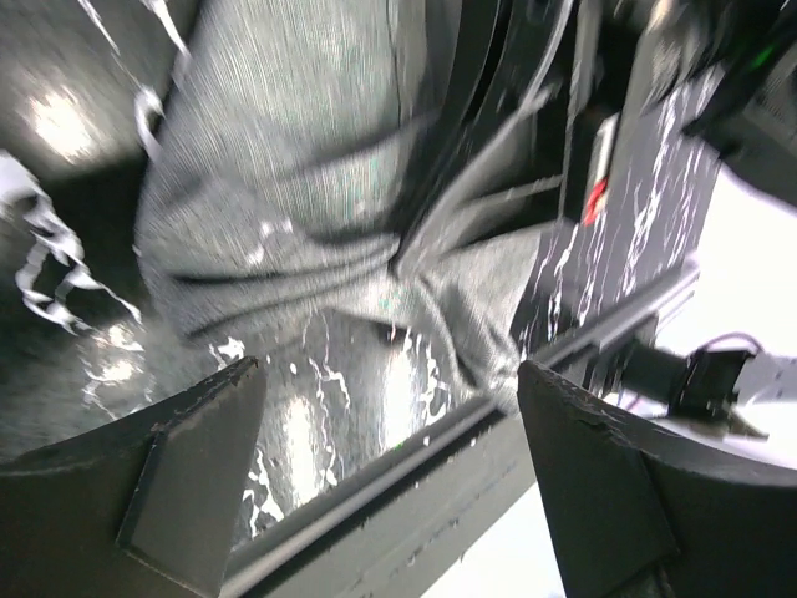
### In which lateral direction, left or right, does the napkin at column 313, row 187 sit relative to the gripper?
left

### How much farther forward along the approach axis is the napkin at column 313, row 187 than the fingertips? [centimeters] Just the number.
7

